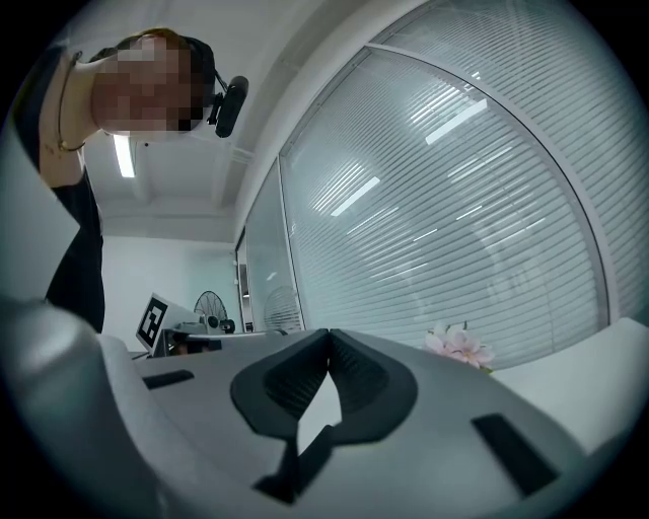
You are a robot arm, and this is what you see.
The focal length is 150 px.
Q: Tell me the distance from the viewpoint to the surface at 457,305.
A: 0.30 m.
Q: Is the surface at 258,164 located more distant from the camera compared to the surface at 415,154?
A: Yes.
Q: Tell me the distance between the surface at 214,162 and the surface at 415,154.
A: 2.83 m.
